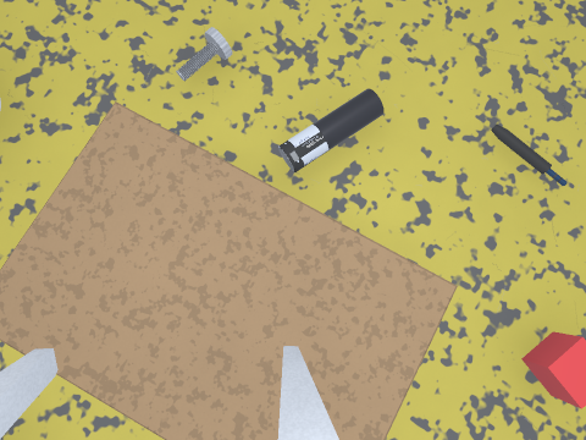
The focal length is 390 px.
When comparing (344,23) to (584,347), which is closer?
(584,347)

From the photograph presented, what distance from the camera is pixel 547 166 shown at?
0.746 ft

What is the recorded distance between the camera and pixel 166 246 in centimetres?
14.3

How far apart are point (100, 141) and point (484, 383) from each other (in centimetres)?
22.6

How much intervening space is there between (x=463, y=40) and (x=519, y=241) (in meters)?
0.134

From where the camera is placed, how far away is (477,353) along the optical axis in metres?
0.217

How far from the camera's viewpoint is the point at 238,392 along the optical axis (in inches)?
5.26

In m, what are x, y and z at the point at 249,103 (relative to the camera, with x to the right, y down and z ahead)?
(-0.027, -0.073, 0.248)

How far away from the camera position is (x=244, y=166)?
0.789ft

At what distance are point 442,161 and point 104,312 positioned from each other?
0.198 metres

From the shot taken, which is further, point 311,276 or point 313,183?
point 313,183

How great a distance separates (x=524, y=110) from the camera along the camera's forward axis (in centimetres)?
24.2

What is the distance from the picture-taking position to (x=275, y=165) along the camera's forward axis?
0.240 m

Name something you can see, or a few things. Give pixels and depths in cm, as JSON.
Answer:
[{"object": "box", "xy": [208, 293], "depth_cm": 14.0}, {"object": "plug", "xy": [526, 153], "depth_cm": 23.0}, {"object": "battery", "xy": [331, 130], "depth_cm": 22.4}, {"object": "bolt", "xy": [206, 54], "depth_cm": 24.1}, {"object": "block", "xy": [569, 368], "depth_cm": 19.1}]

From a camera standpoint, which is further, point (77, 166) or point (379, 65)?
point (379, 65)

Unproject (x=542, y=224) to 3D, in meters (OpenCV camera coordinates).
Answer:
(0.151, 0.003, 0.229)

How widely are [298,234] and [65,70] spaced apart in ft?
0.688

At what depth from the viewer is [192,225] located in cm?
14.4
